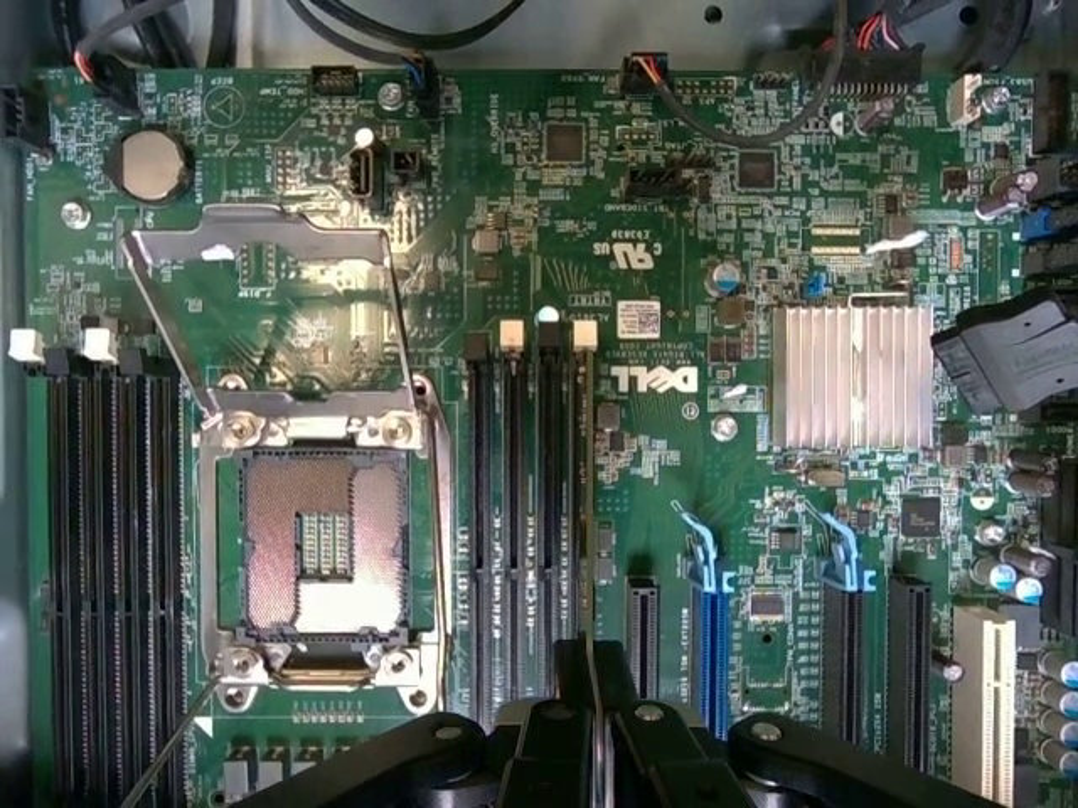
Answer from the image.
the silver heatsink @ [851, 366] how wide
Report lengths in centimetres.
4.5cm
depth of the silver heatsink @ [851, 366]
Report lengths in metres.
0.194m
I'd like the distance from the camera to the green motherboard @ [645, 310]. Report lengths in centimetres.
20.3cm
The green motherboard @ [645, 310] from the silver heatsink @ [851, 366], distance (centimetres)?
6.2cm
